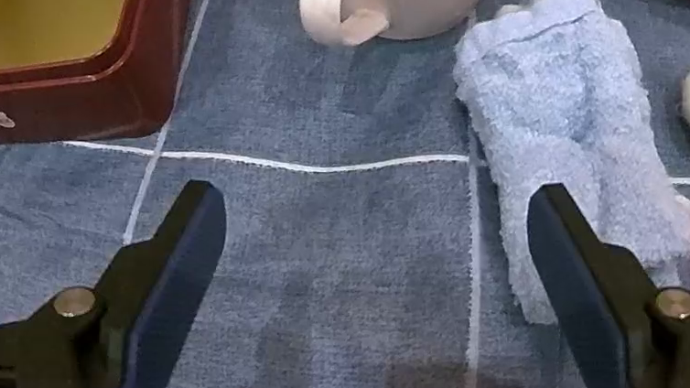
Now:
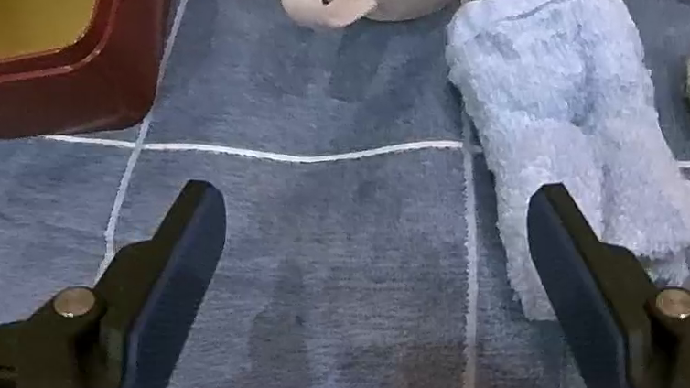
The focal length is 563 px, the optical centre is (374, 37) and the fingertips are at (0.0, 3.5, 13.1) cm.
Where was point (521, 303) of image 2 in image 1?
[521, 307]
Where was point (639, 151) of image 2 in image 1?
[634, 166]
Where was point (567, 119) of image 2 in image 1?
[567, 135]
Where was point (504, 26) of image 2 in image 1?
[510, 47]
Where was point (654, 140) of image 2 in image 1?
[649, 156]
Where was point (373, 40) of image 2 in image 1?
[384, 58]
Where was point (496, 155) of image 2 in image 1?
[500, 168]
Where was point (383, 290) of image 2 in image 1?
[390, 294]
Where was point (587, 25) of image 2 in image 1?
[588, 47]
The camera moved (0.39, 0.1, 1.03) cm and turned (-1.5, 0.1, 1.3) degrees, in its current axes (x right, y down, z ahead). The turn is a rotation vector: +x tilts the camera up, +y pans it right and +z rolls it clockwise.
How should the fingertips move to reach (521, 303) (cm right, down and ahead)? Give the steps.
Match in image 1: (521, 307)
Lens distortion: too large to triangulate
Estimated depth ≈ 14.5 cm
Right of the camera ≈ 4.2 cm
Down from the camera ≈ 7.6 cm
From the fingertips = (right, down, depth) - fingertips = (4.2, 7.6, 14.5) - (0.0, 3.5, 13.1) = (4.2, 4.1, 1.4) cm
Between the fingers? no
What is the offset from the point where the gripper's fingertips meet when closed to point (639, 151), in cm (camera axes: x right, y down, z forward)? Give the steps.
Match in image 1: (634, 166)
Lens distortion: too large to triangulate
Estimated depth ≈ 14.9 cm
Right of the camera ≈ 7.7 cm
Down from the camera ≈ 3.3 cm
From the fingertips = (right, down, depth) - fingertips = (7.7, 3.3, 14.9) - (0.0, 3.5, 13.1) = (7.7, -0.2, 1.8) cm
Between the fingers? no
